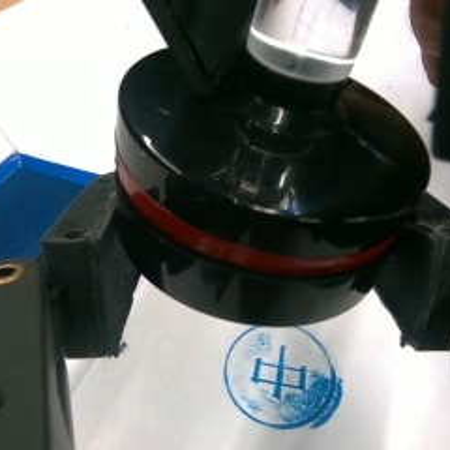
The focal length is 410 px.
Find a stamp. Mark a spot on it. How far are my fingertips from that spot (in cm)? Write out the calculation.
Where the fingertips would meet: at (245, 207), depth ≈ 10.8 cm
Stamp: at (284, 381), depth ≈ 14.5 cm
Forward = object depth - fingertip depth = 14.5 - 10.8 = 3.7 cm
Right of the fingertips ≈ 1.6 cm
Down from the fingertips ≈ 6.0 cm
Total distance = √(forward² + right² + down²) = √(3.7² + 1.6² + 6.0²) = 7.2 cm
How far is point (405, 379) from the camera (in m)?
0.144
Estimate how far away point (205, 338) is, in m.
0.158
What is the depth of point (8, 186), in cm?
20.7
